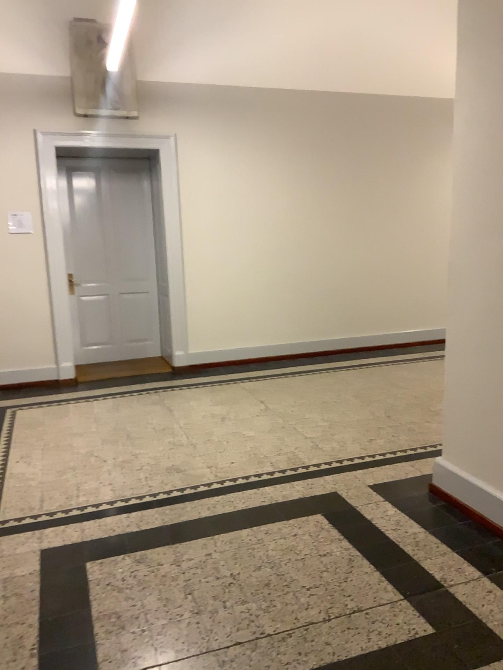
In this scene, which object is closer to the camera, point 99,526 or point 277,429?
point 99,526

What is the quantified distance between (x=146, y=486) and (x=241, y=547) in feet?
2.92

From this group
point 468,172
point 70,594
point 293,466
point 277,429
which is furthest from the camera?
point 277,429

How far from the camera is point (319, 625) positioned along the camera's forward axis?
2.13 meters

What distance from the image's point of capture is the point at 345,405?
4746mm

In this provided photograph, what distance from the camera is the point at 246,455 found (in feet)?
12.3

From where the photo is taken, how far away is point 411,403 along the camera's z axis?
480 centimetres

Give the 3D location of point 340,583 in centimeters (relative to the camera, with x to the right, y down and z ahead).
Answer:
(38, 108, 237)

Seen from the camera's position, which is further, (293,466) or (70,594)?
(293,466)

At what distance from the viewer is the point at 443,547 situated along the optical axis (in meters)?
2.62

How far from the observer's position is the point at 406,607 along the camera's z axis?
2219 millimetres

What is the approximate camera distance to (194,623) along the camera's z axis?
2.14 meters

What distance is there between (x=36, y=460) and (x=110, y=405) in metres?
1.16

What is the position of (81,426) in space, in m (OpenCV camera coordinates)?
(-1.33, 0.78, 4.39)

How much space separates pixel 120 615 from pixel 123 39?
3.64 meters

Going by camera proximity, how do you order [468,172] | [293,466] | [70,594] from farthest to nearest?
[293,466], [468,172], [70,594]

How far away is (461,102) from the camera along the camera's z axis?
2775 millimetres

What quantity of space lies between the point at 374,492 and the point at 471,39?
242cm

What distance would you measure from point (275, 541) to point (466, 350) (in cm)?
137

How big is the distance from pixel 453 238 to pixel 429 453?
157 cm

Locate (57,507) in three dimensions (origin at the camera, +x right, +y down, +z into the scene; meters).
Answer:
(-1.07, 1.00, 3.09)

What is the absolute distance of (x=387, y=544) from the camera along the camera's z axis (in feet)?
8.71
